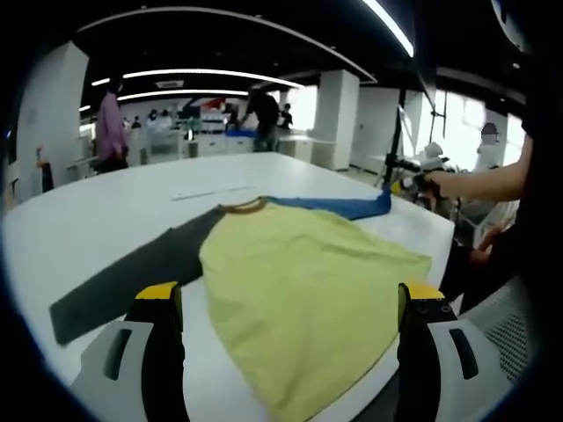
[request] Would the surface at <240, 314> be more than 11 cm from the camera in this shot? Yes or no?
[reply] Yes
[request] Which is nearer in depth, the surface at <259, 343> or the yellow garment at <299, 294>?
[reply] surface at <259, 343>
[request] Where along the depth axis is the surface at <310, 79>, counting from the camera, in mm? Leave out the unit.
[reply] 4622
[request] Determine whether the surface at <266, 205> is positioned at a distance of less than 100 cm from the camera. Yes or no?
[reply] Yes
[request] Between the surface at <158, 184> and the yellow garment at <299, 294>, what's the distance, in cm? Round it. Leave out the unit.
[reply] 60
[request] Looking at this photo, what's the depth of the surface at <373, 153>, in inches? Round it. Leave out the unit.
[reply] 180
